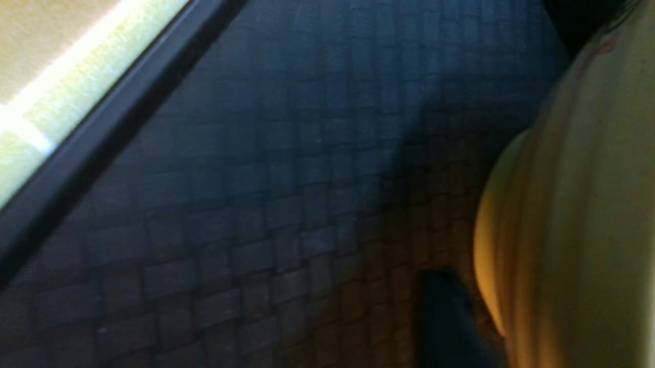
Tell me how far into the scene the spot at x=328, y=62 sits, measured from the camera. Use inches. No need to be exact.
5in.

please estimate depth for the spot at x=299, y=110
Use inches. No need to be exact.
5in.

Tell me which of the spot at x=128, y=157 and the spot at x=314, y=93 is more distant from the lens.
The spot at x=314, y=93.

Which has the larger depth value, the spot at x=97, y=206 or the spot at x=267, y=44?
The spot at x=267, y=44.

